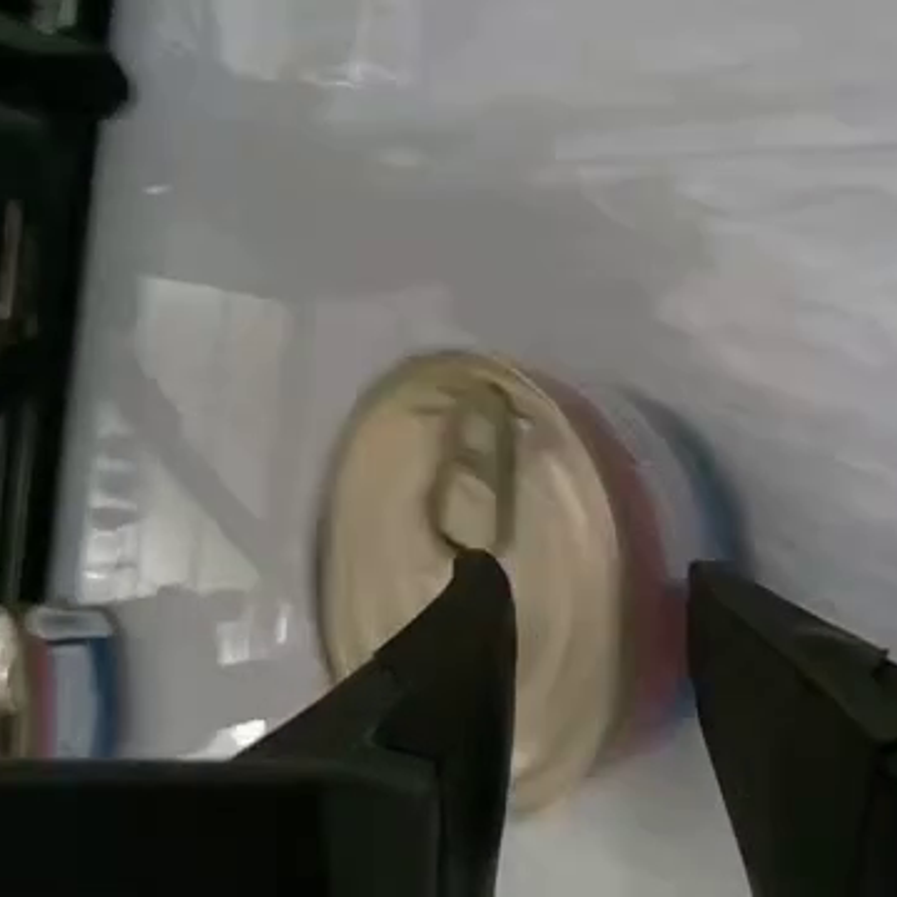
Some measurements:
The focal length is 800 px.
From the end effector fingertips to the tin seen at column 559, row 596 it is one inch.
